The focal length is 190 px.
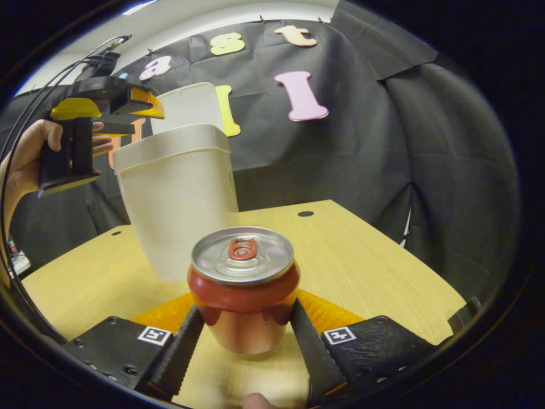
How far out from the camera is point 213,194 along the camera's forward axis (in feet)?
0.875

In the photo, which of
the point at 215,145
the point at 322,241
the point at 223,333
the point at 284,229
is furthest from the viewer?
the point at 284,229

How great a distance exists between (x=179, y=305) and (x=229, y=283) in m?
0.063

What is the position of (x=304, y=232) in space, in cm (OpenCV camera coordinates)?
(8.6, 8.3, 46.7)

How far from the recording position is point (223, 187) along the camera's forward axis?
0.943 ft

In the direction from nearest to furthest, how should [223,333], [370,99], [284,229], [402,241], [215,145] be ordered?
[223,333] → [215,145] → [284,229] → [370,99] → [402,241]

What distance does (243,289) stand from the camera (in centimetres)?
7.6

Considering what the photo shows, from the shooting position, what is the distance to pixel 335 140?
660 millimetres

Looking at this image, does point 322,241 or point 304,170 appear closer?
point 322,241

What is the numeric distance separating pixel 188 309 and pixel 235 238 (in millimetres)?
68

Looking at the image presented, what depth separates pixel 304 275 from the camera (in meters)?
0.286

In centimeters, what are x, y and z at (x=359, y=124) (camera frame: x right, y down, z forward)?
(37.7, -38.0, 62.6)

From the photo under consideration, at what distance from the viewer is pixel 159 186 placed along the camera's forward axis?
23.9cm

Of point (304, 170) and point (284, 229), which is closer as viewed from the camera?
point (284, 229)

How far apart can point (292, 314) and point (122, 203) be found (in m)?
1.089

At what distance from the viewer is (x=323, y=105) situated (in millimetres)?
622

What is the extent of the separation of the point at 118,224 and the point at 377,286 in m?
1.242

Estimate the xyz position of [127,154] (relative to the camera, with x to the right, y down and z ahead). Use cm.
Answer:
(-23.5, -9.9, 21.6)

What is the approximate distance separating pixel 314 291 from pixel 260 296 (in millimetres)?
204

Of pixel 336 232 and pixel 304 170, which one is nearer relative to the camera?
pixel 336 232

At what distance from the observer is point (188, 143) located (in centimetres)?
22.9

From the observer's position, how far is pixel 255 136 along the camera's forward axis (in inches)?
27.24

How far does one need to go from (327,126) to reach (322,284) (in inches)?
25.61
